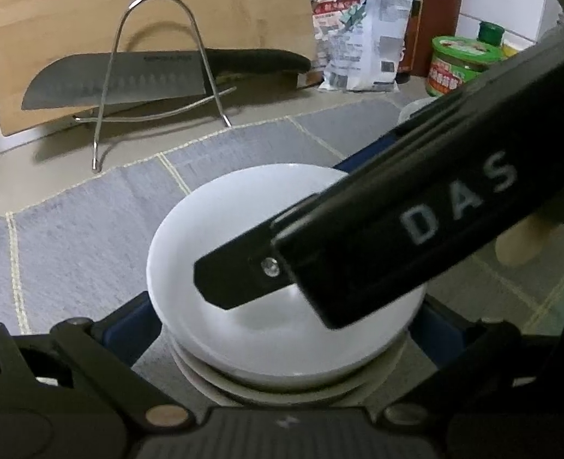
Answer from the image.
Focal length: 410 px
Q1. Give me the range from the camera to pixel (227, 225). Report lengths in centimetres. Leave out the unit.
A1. 18.6

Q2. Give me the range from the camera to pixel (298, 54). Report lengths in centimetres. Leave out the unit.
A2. 40.6

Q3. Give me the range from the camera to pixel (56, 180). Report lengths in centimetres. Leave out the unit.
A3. 33.2

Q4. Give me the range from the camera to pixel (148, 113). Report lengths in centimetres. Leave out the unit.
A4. 39.1

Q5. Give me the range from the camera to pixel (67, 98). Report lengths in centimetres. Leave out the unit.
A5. 30.3

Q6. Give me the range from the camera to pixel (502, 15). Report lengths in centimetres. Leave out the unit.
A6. 49.5

